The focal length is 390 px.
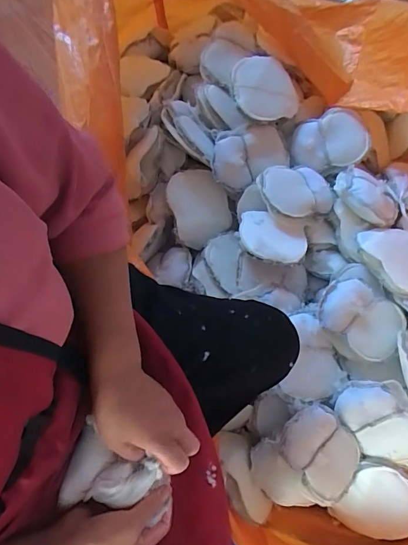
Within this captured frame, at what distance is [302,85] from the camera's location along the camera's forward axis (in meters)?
0.975

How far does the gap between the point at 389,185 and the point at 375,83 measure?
0.242m

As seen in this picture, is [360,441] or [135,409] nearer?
[135,409]

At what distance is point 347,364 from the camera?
805 millimetres

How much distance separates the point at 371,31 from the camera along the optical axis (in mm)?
943

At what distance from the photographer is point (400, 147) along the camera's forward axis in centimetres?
109.6

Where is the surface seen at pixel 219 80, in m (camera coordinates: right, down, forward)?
(0.036, -0.432, 0.907)

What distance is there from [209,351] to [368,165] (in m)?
0.681

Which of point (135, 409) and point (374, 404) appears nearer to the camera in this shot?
point (135, 409)

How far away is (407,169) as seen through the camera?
0.954 meters

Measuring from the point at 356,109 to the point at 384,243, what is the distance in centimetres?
35.1

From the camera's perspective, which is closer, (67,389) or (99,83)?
(67,389)

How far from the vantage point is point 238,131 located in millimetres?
888

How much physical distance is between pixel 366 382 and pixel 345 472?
0.173m

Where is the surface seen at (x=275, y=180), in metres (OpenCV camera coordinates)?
(0.155, -0.198, 0.858)

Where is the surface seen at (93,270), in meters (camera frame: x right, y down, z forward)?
(-0.111, -0.001, 0.391)

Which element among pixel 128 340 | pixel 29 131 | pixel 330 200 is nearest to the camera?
pixel 29 131

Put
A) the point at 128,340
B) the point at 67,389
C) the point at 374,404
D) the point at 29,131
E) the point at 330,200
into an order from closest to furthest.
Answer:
1. the point at 29,131
2. the point at 67,389
3. the point at 128,340
4. the point at 374,404
5. the point at 330,200

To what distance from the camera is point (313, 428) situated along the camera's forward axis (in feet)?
2.227

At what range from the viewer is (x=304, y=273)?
87.8cm

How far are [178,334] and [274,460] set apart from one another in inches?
13.29

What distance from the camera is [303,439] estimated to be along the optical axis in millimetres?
670

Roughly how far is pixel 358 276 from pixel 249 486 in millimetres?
463
